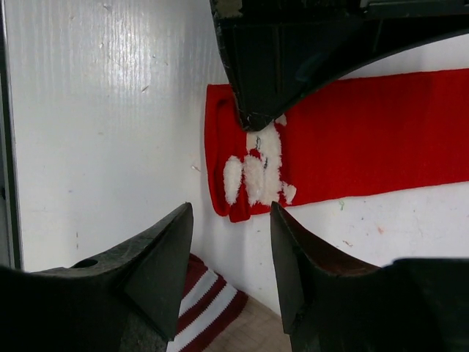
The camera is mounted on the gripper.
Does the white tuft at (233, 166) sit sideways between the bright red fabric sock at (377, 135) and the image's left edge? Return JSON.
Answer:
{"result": "yes"}
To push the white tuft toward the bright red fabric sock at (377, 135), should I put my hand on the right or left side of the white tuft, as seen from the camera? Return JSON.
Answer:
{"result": "left"}
